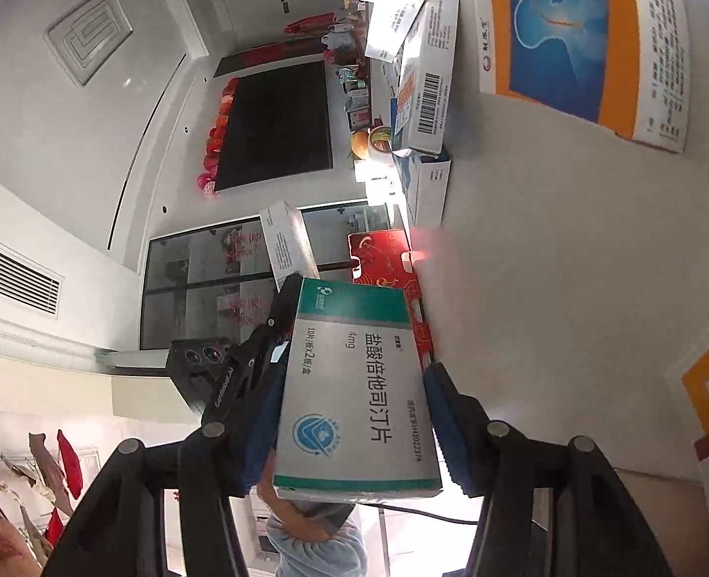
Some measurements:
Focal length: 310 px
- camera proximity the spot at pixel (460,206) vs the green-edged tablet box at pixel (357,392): The green-edged tablet box at pixel (357,392)
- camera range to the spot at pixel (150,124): 2.23 metres
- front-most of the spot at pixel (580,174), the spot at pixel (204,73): The spot at pixel (580,174)
